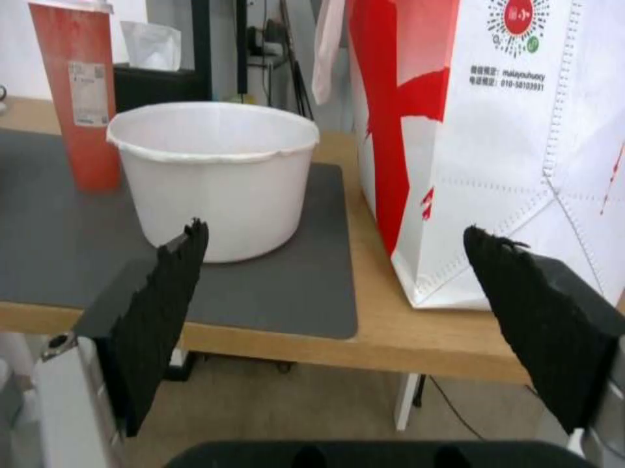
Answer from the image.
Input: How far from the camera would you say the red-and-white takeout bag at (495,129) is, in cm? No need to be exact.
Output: Estimated at 26 cm.
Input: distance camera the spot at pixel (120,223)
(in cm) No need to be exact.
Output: Maybe 40 cm.
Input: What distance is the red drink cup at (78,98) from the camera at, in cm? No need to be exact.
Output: Roughly 40 cm from the viewpoint.
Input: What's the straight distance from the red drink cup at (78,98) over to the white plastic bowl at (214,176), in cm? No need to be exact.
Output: Approximately 25 cm.
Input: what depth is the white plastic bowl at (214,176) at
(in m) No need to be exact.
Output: Roughly 0.29 m from the viewpoint.
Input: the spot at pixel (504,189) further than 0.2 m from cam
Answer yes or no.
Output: yes
